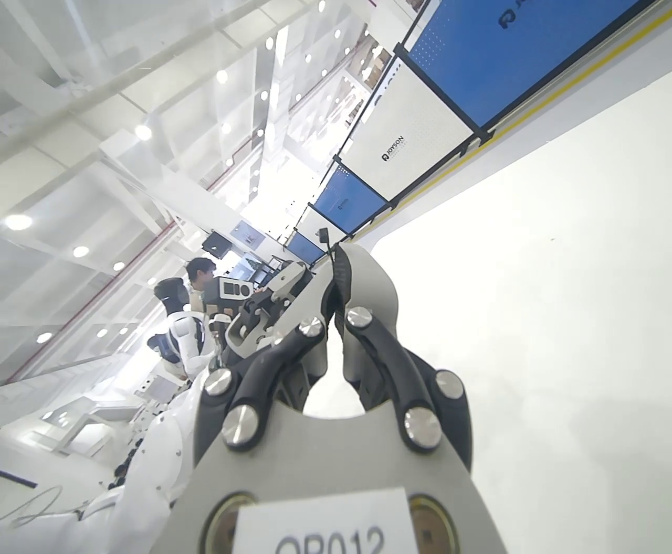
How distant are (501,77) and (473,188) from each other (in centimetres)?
208.9

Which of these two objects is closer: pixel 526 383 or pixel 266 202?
pixel 526 383

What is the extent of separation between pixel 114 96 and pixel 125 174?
53.86 inches

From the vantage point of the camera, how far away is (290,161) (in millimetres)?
7682

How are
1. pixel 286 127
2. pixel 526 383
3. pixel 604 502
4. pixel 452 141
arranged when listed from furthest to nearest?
pixel 286 127
pixel 452 141
pixel 526 383
pixel 604 502

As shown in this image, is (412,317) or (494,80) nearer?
(412,317)

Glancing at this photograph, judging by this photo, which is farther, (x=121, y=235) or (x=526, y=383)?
(x=121, y=235)

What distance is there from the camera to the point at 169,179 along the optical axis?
4823 millimetres

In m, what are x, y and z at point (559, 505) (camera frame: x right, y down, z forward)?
(0.139, 0.155, 0.148)

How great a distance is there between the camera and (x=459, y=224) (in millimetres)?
454

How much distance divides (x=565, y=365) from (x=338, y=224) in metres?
4.360

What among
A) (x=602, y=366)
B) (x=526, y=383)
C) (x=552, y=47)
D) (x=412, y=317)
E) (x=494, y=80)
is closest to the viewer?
(x=602, y=366)

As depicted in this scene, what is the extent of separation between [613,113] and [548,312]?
0.289 meters

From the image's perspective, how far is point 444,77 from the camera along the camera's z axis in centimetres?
198.9

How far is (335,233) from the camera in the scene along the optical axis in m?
4.697

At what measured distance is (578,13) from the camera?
55.77 inches

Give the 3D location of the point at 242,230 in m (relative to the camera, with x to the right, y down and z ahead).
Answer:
(-2.181, -0.732, 5.293)

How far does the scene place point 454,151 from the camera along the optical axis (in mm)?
2453

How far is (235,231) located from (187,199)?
3.789ft

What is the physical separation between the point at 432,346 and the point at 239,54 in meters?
7.180

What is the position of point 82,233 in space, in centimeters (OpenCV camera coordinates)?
(-577.9, -65.7, 517.5)

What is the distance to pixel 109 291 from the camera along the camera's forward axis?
6.109 m

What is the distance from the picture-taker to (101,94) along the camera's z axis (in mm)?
4209
